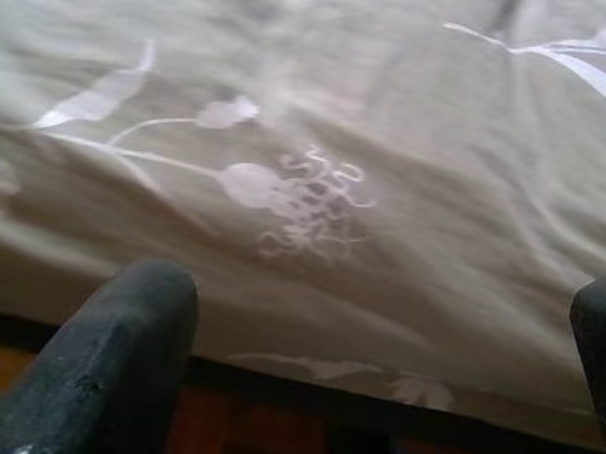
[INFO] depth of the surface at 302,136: 0.291 meters
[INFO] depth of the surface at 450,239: 0.279 meters
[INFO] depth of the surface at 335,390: 0.381 meters
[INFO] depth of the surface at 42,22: 0.318 meters
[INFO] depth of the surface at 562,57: 0.303 meters
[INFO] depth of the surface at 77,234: 0.302 meters
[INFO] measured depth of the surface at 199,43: 0.310 meters
